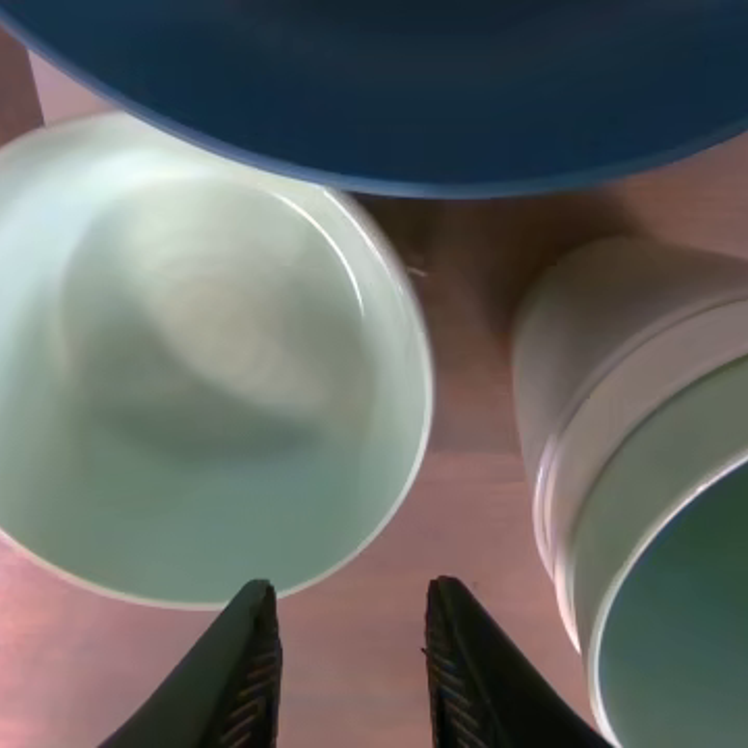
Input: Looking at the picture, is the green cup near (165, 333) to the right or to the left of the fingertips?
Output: left
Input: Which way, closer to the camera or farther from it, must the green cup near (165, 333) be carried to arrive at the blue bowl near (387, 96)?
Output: closer
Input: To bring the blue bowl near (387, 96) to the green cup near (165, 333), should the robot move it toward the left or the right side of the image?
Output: left
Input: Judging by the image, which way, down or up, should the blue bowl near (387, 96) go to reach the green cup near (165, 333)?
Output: down
